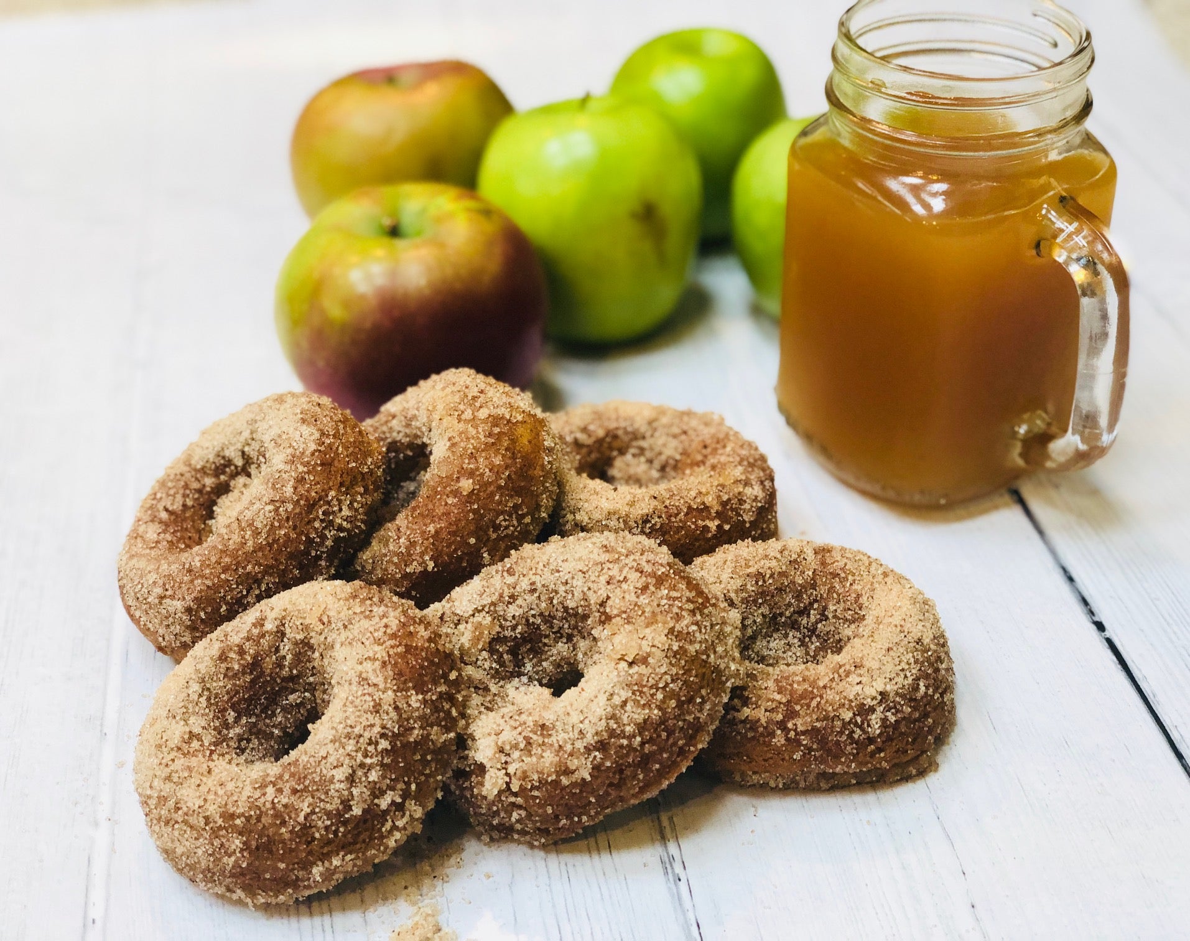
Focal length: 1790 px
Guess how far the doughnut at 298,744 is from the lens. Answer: ~39.8 centimetres
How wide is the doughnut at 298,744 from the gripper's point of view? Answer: ~7.4 centimetres
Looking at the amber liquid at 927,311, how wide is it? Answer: ~7.3 centimetres
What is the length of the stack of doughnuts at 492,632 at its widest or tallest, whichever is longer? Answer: ~17.2 centimetres
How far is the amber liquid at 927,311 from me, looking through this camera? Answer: ~43.3 centimetres
